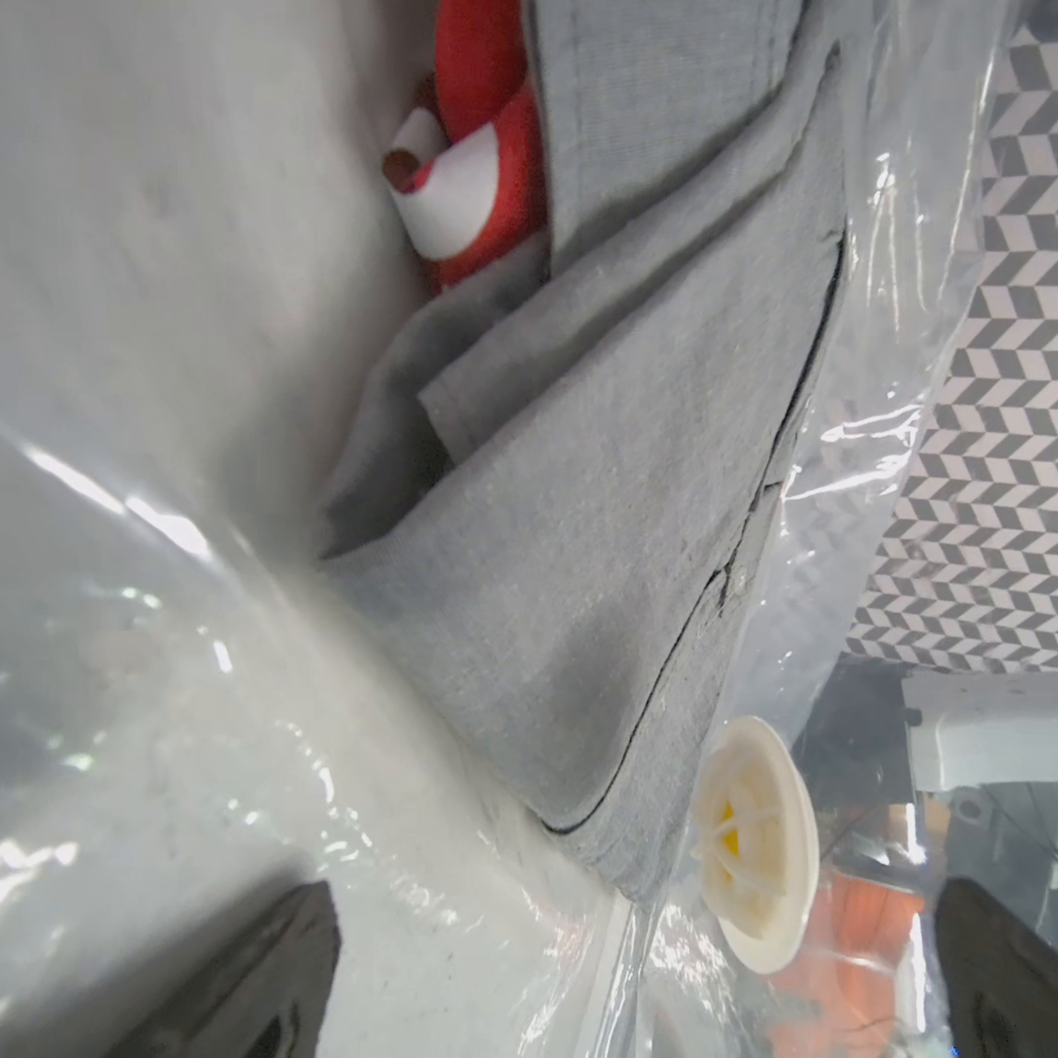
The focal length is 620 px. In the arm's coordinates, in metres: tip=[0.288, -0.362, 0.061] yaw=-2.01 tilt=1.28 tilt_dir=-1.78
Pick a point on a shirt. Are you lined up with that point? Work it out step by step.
Shirt: pixel (605, 529)
Going straight down, the gripper lands at: (387, 820)
Offset right in the picture ≈ 0.021 m
Offset up in the picture ≈ 0.045 m
Picture right, in the arm's axes = (cos(yaw), sin(yaw)) = (cos(-2.01), sin(-2.01)) = (-0.425, -0.905)
Picture up, in the arm's axes = (-sin(yaw), cos(yaw)) = (0.905, -0.425)
Move = offset right * picture right + offset up * picture up = 0.021 * (-0.425, -0.905) + 0.045 * (0.905, -0.425) = (0.032, -0.038) m
New position = tip + move = (0.288, -0.362) + (0.032, -0.038) = (0.320, -0.400) m
Distance to move = sqrt(0.032^2 + (-0.038)^2) = 0.050 m
Lined up (within 0.02 m)? 0.050 >= 0.02, so no
